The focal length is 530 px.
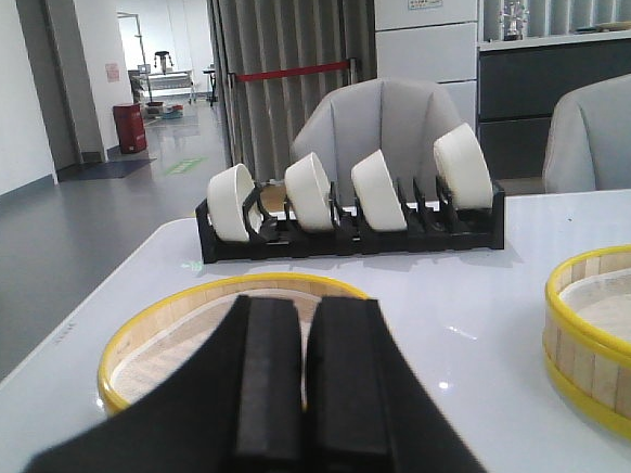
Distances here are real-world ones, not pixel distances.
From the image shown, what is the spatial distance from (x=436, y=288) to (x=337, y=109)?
105.2 centimetres

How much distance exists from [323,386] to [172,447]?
0.026 meters

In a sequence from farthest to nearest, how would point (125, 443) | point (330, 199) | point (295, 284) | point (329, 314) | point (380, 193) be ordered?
point (330, 199) → point (380, 193) → point (295, 284) → point (329, 314) → point (125, 443)

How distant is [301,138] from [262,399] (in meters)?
1.477

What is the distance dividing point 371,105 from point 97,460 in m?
1.568

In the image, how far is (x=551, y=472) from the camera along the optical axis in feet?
1.143

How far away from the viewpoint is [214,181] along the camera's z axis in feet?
2.389

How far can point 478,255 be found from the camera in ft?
2.236

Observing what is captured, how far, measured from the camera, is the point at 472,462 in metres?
0.072

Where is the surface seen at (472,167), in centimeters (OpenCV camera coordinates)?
(19.8, -8.7, 67.4)

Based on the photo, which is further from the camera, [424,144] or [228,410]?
[424,144]

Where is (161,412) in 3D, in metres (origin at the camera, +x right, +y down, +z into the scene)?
(-0.021, 0.024, 0.075)

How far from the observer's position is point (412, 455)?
0.072 m

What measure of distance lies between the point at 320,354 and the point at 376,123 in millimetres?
1526

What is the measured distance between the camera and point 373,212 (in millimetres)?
694

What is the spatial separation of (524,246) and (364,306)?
0.640 m

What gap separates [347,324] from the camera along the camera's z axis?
0.103m

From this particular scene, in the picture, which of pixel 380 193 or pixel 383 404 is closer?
pixel 383 404

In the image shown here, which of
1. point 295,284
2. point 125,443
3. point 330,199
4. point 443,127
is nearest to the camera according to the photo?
point 125,443

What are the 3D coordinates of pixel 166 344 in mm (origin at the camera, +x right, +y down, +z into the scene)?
(-133, 96, 477)

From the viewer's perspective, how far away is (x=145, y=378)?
434mm

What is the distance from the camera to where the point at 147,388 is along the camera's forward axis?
0.423 m
